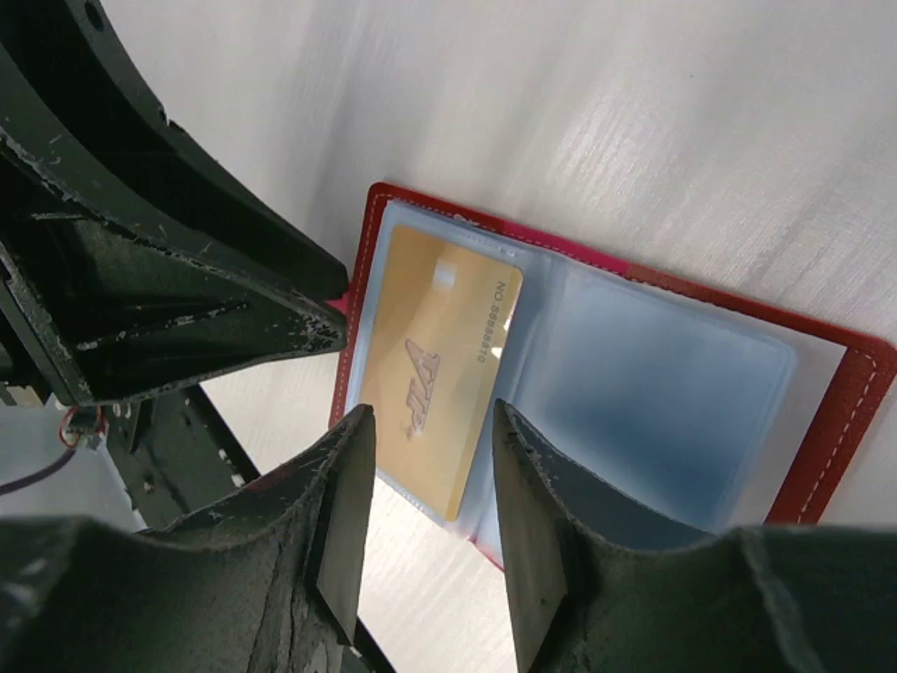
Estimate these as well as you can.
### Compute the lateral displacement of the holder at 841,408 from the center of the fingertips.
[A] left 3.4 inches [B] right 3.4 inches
B

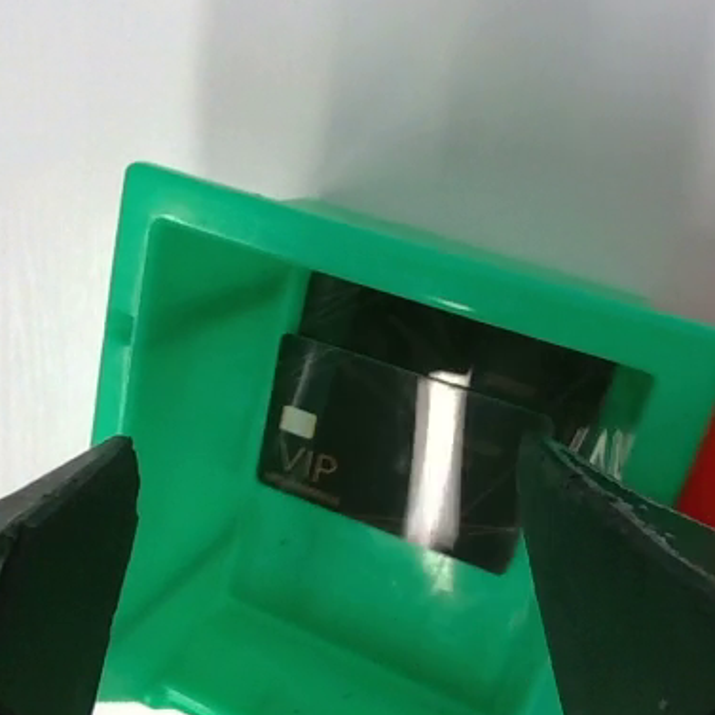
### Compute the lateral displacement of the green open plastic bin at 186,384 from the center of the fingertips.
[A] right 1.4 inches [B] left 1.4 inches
B

